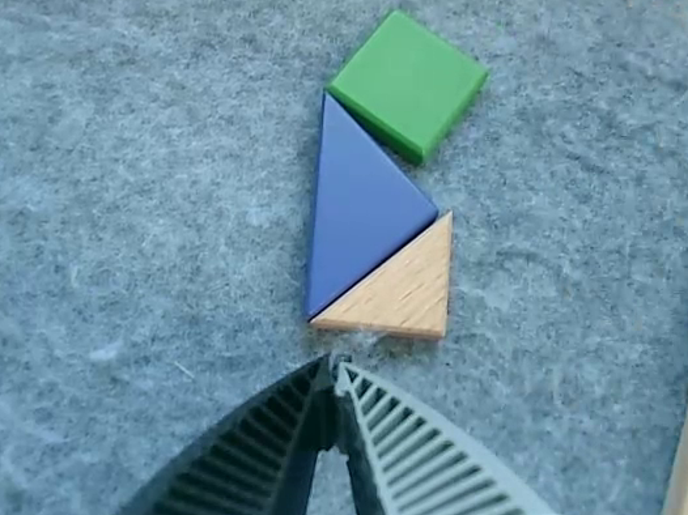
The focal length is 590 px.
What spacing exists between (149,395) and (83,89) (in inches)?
3.28

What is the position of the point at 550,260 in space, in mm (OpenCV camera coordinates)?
(54, 1, 155)

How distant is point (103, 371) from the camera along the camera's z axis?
139 millimetres

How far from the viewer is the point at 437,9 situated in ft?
0.579

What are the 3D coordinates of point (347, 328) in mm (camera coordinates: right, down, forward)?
(1, 17, 145)

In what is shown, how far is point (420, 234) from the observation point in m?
0.151

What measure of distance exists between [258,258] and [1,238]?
6.2 centimetres

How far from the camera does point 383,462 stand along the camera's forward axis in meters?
0.092

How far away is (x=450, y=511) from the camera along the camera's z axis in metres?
0.081

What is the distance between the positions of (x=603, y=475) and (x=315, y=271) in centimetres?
8.6

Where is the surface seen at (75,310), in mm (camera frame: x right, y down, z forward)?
(-64, 13, 143)

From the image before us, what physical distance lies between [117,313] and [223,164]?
46 millimetres

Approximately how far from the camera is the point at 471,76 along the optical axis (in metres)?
0.163

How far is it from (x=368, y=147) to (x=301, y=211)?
0.080 feet

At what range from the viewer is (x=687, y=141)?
169mm

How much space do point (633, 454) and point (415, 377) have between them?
0.187 ft

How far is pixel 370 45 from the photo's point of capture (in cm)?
16.2

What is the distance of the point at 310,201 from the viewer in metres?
0.157
